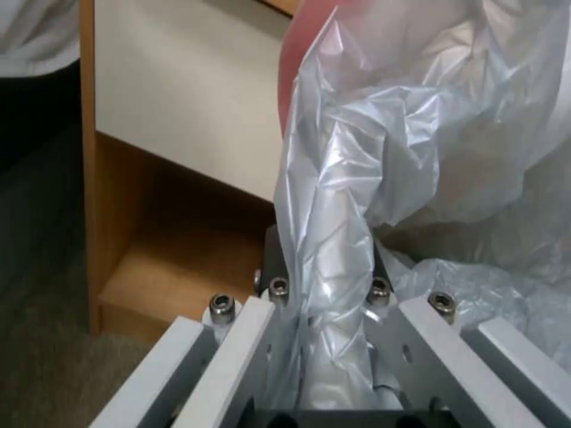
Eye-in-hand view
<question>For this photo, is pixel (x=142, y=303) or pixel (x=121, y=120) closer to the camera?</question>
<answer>pixel (x=121, y=120)</answer>
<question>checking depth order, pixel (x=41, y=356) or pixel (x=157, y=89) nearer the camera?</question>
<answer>pixel (x=157, y=89)</answer>
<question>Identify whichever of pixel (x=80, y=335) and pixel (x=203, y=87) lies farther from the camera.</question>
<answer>pixel (x=80, y=335)</answer>
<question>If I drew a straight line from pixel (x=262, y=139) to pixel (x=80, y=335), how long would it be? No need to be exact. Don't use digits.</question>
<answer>thirty-seven centimetres</answer>
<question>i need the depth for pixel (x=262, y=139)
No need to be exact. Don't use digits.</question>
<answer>thirty centimetres</answer>
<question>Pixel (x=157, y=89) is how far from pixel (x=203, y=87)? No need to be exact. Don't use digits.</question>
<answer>four centimetres</answer>
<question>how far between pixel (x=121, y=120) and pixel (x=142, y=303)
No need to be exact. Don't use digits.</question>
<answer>twenty-three centimetres</answer>
